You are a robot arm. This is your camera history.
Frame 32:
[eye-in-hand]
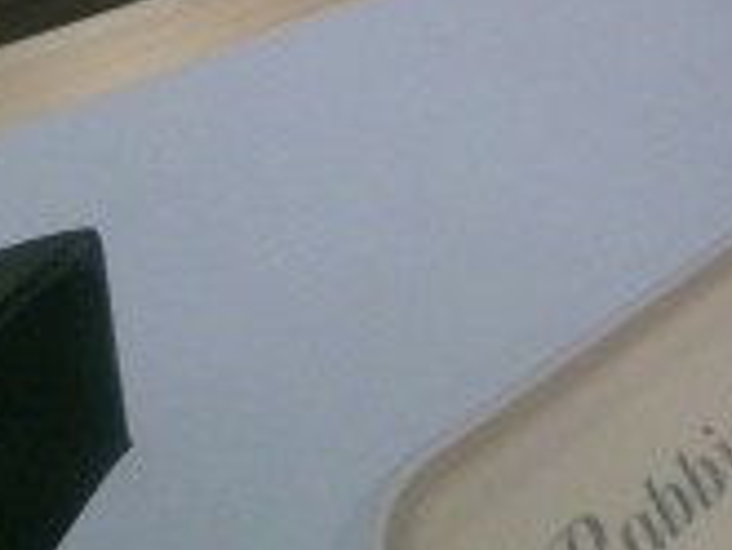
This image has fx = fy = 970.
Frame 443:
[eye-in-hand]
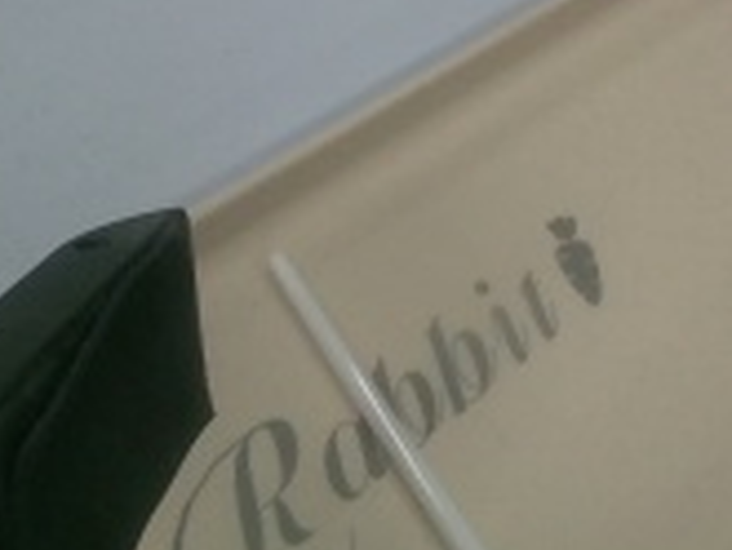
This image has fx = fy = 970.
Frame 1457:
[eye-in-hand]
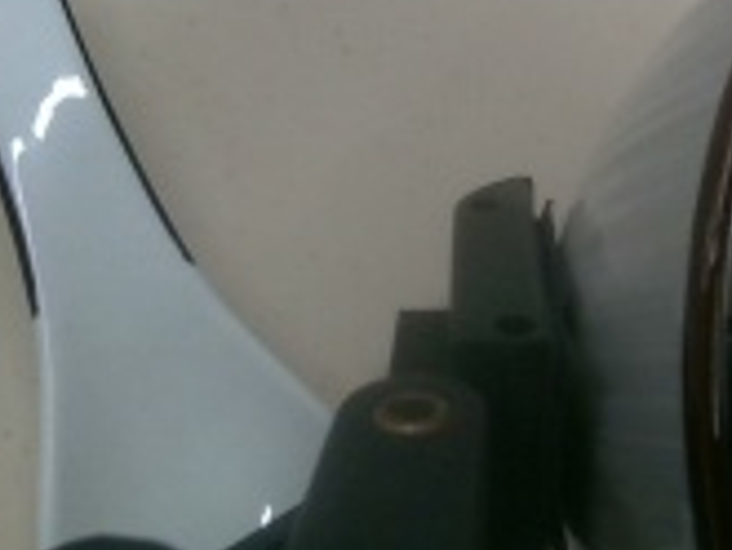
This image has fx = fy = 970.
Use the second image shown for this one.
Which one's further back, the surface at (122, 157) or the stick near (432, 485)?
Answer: the surface at (122, 157)
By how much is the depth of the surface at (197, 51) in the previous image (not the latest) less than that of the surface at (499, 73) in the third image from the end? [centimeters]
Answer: 21.0 cm
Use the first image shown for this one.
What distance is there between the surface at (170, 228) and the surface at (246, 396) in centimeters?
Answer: 8.5 cm
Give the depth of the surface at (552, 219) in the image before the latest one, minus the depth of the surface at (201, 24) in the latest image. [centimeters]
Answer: 5.7 cm
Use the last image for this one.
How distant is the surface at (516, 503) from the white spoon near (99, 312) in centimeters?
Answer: 6.8 cm
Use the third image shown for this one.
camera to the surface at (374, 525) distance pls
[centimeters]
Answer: 6.3 cm
